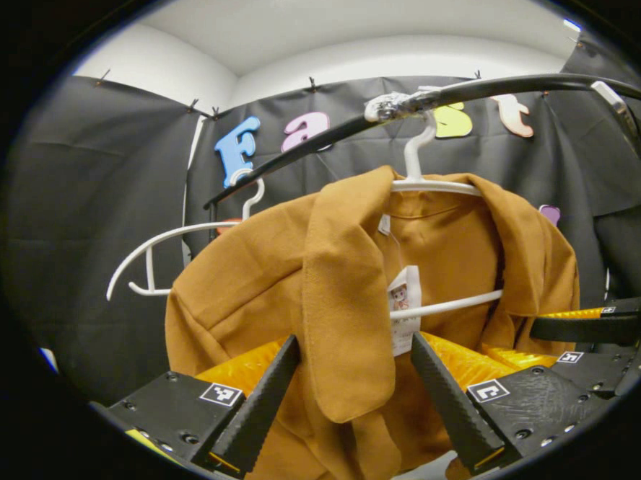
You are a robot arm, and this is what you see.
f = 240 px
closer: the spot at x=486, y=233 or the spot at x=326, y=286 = The spot at x=326, y=286.
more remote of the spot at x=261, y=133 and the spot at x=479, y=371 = The spot at x=261, y=133.
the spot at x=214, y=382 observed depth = 3.1 inches.
